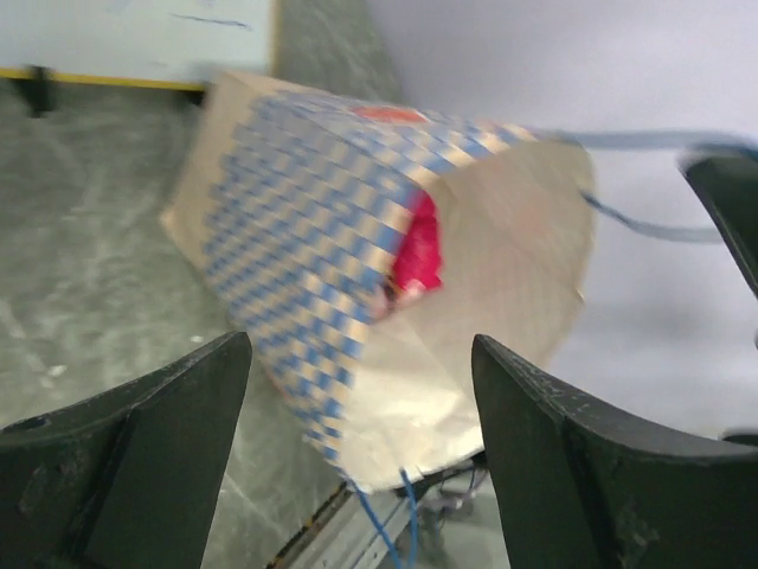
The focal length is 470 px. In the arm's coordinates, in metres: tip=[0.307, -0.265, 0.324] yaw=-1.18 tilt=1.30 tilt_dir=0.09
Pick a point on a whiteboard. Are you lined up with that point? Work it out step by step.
Whiteboard: pixel (169, 44)
Spot straight below the gripper: (91, 393)
Offset right in the picture ≈ -0.002 m
Offset up in the picture ≈ 0.305 m
Picture right, in the arm's axes = (cos(yaw), sin(yaw)) = (cos(-1.18), sin(-1.18)) = (0.381, -0.925)
Picture up, in the arm's axes = (-sin(yaw), cos(yaw)) = (0.925, 0.381)
Move = offset right × picture right + offset up × picture up = -0.002 × (0.381, -0.925) + 0.305 × (0.925, 0.381) = (0.281, 0.118) m
New position = tip + move = (0.307, -0.265) + (0.281, 0.118) = (0.588, -0.147) m
Distance to move = √(0.281² + 0.118²) = 0.305 m
Lined up (within 0.02 m)? 0.305 ≥ 0.02, so no
